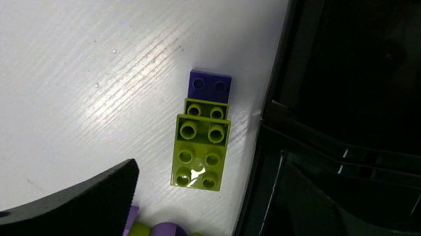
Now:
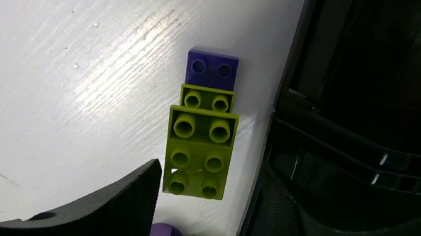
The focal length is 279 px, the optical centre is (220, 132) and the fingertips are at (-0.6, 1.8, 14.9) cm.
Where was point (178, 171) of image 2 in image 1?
[183, 167]
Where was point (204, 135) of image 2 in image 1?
[203, 137]
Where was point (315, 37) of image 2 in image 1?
[291, 59]
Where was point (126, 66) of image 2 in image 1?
[138, 85]
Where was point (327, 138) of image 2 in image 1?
[303, 139]
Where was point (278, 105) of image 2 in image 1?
[264, 114]
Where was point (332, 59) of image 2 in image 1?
[305, 76]
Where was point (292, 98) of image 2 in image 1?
[275, 107]
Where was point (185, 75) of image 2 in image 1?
[188, 91]
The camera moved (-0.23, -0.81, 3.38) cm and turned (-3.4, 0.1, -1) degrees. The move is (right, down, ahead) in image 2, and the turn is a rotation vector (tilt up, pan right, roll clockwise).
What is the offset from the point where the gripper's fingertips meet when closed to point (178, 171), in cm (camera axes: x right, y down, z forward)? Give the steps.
Same point in image 1: (183, 167)
Lens distortion: small
With the camera's turn undone = (183, 167) rotated by (3.4, -0.1, 1) degrees = (182, 150)
Disparity in y = 150 - 171 = -21 px
Pixels from centre = 150 - 132 = 18 px
Depth = (focal length · move down - pixels from centre · move ahead) / disparity = (279 · (-0.81) - 18 · 3.38) / (-21) = (-225.99 - 60.84) / (-21) = -286.83 / (-21) = 13.7 cm
Right of the camera = (x - centre x) · depth / focal length = (178 - 220) · 13.7 / 279 = -2.1 cm
Down from the camera = (y - centre y) · depth / focal length = (171 - 132) · 13.7 / 279 = 1.9 cm
From the fingertips = (right, down, depth) - fingertips = (-2.1, 1.9, 13.7) - (-0.6, 1.8, 14.9) = (-1.5, 0.1, -1.2) cm
Between the fingers? yes
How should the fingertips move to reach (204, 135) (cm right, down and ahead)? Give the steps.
Same point in image 1: (203, 137)
Lens distortion: small
With the camera's turn undone = (203, 137) rotated by (3.4, -0.1, 1) degrees = (203, 120)
Disparity in y = 120 - 135 = -15 px
Pixels from centre = 120 - 132 = -12 px
Depth = (focal length · move down - pixels from centre · move ahead) / disparity = (279 · (-0.81) - (-12) · 3.38) / (-15) = (-225.99 - (-40.56)) / (-15) = -185.43 / (-15) = 12.4 cm
Right of the camera = (x - centre x) · depth / focal length = (204 - 220) · 12.4 / 279 = -0.7 cm
Down from the camera = (y - centre y) · depth / focal length = (135 - 132) · 12.4 / 279 = 0.1 cm
From the fingertips = (right, down, depth) - fingertips = (-0.7, 0.1, 12.4) - (-0.6, 1.8, 14.9) = (-0.1, -1.7, -2.5) cm
Between the fingers? no
